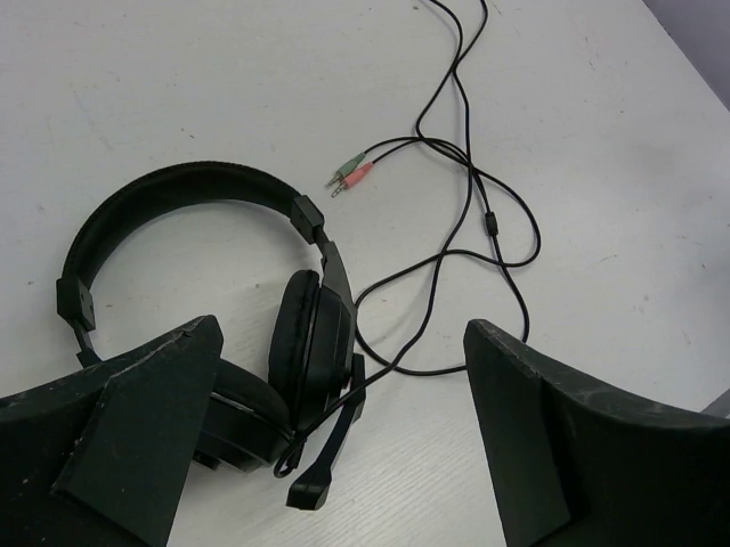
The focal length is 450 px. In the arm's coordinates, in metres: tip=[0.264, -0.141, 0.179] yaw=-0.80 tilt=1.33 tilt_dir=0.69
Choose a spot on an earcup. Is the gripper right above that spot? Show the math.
Earcup: at (300, 293)
Spot straight below the gripper: (291, 383)
Error right in the picture ≈ 0.002 m
Error up in the picture ≈ 0.052 m
Picture right, in the arm's axes = (cos(yaw), sin(yaw)) = (cos(-0.80), sin(-0.80)) = (0.697, -0.717)
Picture up, in the arm's axes = (-sin(yaw), cos(yaw)) = (0.717, 0.697)
Move = error right * picture right + error up * picture up = 0.002 * (0.697, -0.717) + 0.052 * (0.717, 0.697) = (0.039, 0.035) m
New position = tip + move = (0.264, -0.141) + (0.039, 0.035) = (0.303, -0.106) m
Length of the move = sqrt(0.039^2 + 0.035^2) = 0.052 m
Lined up (within 0.02 m)? 0.052 >= 0.02, so no
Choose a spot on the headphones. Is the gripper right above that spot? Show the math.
Headphones: at (254, 416)
Spot straight below the gripper: (291, 383)
Error right in the picture ≈ -0.017 m
Error up in the picture ≈ -0.019 m
Picture right, in the arm's axes = (cos(yaw), sin(yaw)) = (cos(-0.80), sin(-0.80)) = (0.697, -0.717)
Picture up, in the arm's axes = (-sin(yaw), cos(yaw)) = (0.717, 0.697)
Move = error right * picture right + error up * picture up = -0.017 * (0.697, -0.717) + (-0.019) * (0.717, 0.697) = (-0.025, -0.001) m
New position = tip + move = (0.264, -0.141) + (-0.025, -0.001) = (0.239, -0.142) m
Length of the move = sqrt((-0.025)^2 + (-0.001)^2) = 0.025 m
Lined up (within 0.02 m)? 0.025 >= 0.02, so no
